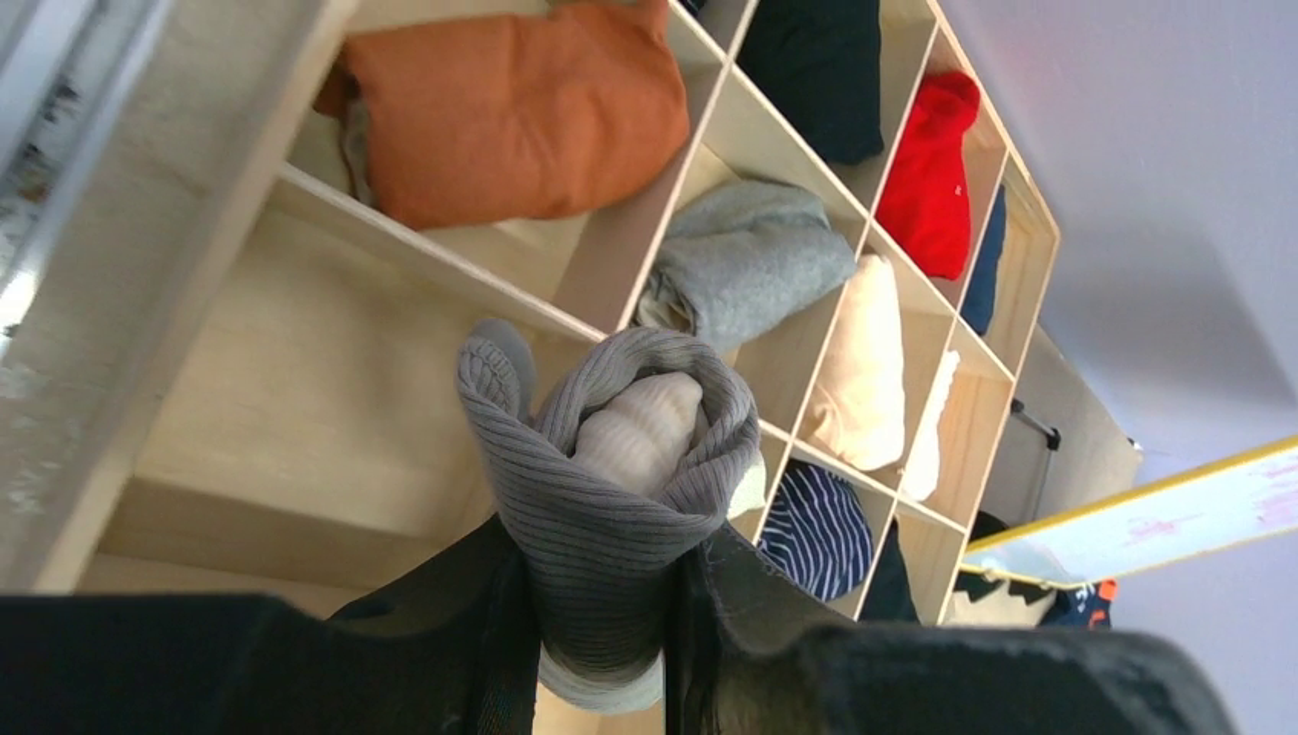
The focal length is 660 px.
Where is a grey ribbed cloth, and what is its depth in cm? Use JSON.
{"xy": [602, 536], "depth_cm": 9.3}
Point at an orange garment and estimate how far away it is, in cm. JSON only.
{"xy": [525, 106], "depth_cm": 19.3}
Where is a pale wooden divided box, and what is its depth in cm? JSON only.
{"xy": [303, 486], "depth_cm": 20.2}
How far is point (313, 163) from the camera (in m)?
0.190
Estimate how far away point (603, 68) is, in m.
0.204
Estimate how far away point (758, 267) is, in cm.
25.1
